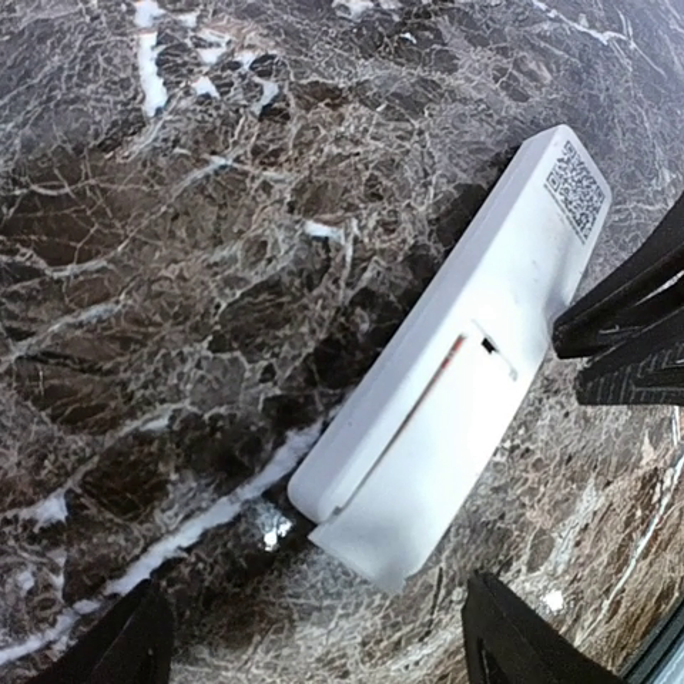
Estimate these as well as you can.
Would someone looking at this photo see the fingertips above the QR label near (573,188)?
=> No.
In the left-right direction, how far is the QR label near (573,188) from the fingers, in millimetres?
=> Looks like 83 millimetres to the right.
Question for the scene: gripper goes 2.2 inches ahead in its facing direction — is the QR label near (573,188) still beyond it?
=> yes
